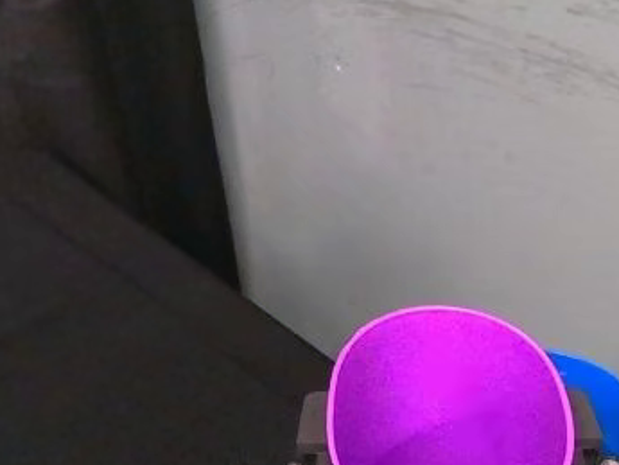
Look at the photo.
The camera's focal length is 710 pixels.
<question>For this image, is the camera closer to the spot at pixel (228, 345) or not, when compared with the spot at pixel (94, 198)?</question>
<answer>yes</answer>
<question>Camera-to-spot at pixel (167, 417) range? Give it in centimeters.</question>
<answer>47 cm</answer>
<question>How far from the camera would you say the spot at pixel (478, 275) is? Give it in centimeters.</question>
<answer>75 cm</answer>
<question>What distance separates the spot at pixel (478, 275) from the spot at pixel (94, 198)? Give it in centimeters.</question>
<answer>40 cm</answer>
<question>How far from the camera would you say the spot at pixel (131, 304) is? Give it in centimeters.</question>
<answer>57 cm</answer>
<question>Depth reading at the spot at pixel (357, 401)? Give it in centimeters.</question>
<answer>17 cm</answer>
